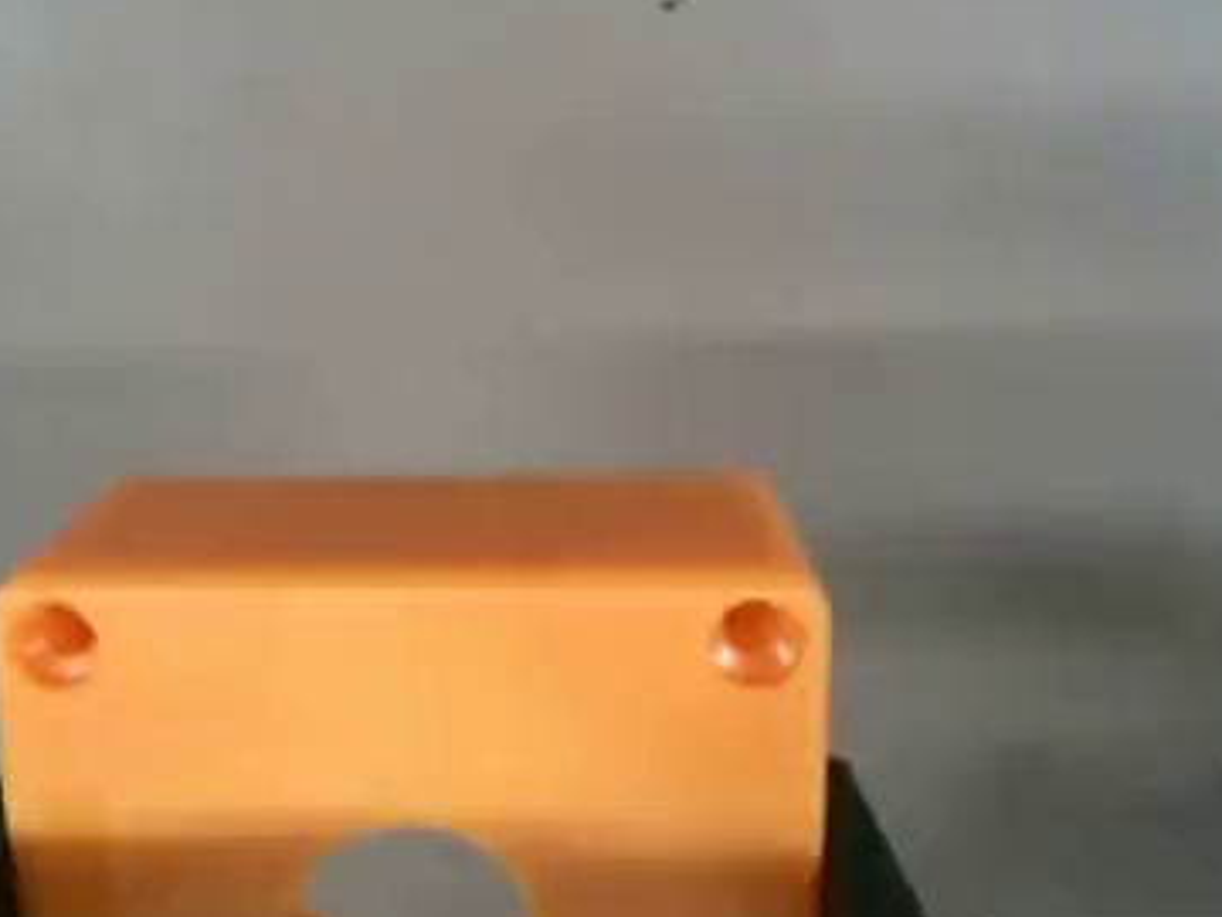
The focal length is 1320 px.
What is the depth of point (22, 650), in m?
0.119
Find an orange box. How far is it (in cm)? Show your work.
Position in the image: (568, 670)
Edges: (10, 820), (821, 811)
Size in the image = √((821 - 10)² + (820 - 811)²) = 811 px
Physical size ≈ 7.4 cm
Depth = focal length × physical size / size in the image = 1320 × 7.4 / 811 = 12.0 cm
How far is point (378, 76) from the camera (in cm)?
30.4
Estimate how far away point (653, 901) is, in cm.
12.1
